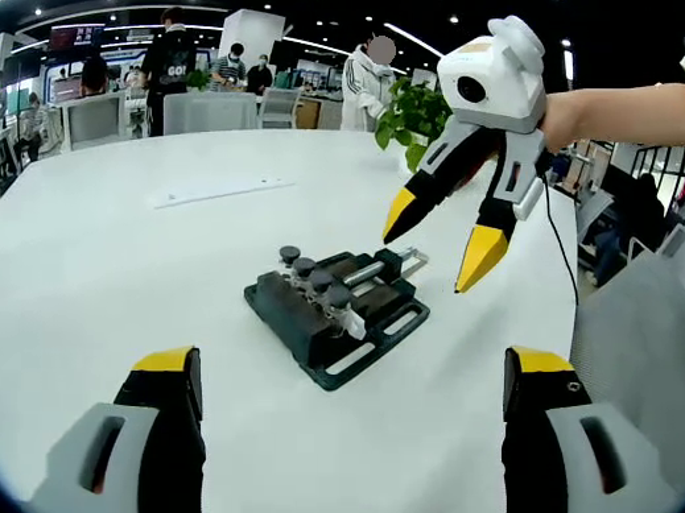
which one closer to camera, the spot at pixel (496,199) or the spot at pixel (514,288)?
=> The spot at pixel (496,199)
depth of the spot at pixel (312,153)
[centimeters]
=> 83.6 centimetres
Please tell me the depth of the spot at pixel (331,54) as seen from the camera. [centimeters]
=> 507.1 centimetres
